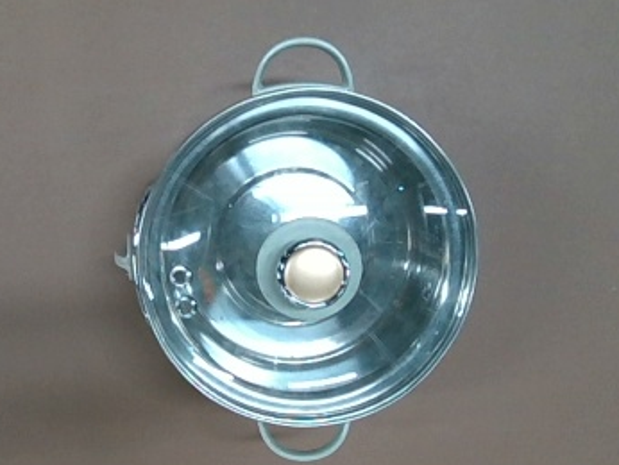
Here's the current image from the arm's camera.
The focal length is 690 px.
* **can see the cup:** no
* **camera range gap the spot at [399, 16] over the pot @ [310, 272]:** 178 millimetres
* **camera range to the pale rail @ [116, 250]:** not in the image
